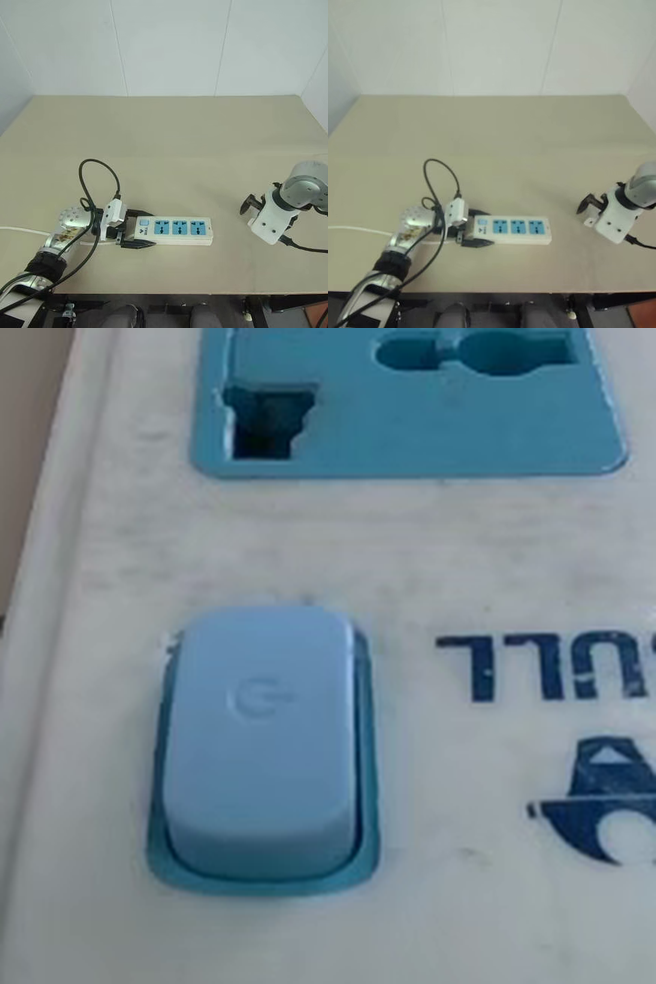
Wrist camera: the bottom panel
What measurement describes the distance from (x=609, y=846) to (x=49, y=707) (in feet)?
0.106

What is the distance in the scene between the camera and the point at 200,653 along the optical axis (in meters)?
0.070

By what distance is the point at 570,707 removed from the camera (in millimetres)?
71

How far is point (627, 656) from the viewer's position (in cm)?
7.3

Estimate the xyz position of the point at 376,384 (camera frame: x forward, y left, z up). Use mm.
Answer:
(92, -4, 21)

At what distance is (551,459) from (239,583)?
0.025 metres

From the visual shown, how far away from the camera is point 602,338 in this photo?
9.8 cm

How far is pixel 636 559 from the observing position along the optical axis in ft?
0.258

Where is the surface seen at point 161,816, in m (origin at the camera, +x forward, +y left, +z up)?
(0.065, 0.009, -0.009)

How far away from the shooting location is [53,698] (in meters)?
0.071

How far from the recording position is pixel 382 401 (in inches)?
3.58

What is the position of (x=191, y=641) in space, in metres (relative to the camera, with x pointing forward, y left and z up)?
(0.070, 0.008, 0.001)

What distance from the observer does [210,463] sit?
86 millimetres

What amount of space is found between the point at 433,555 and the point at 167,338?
0.114 feet

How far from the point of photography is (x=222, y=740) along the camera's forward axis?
0.066 m

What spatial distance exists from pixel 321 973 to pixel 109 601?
2.8 centimetres
